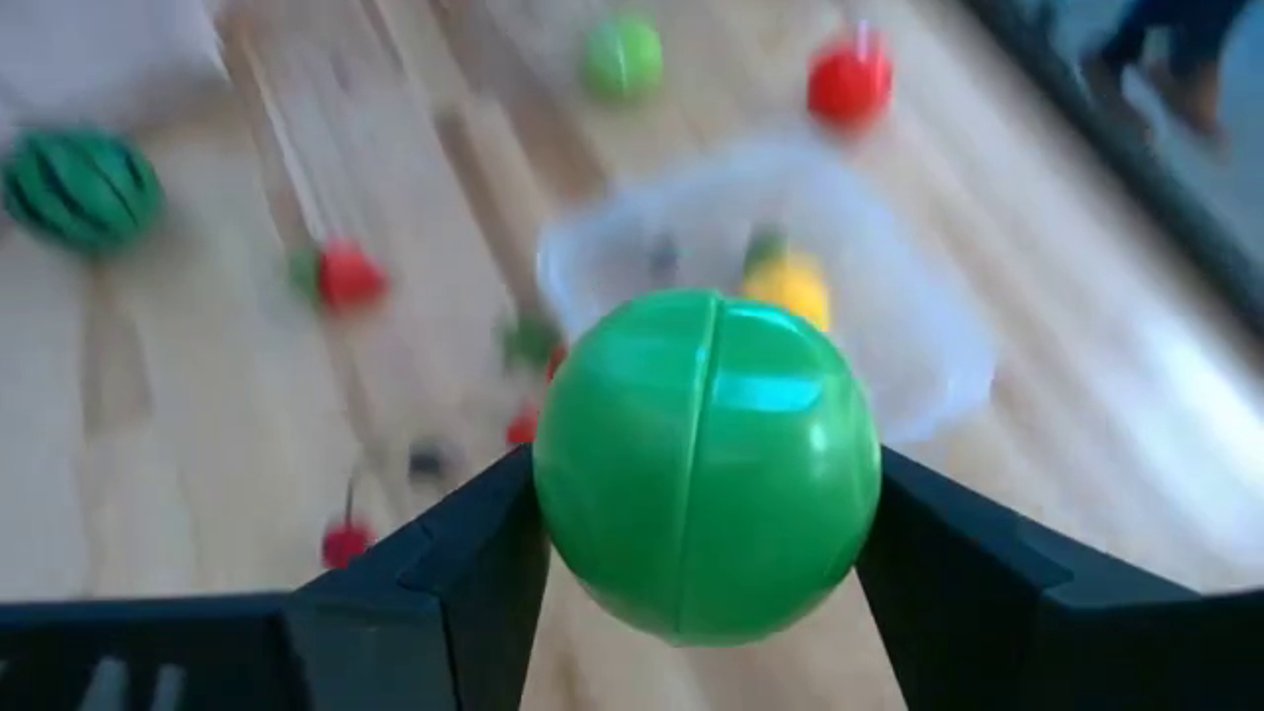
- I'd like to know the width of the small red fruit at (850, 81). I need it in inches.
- about 2.3 in
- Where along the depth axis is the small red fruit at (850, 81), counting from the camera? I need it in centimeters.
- about 41.0 cm
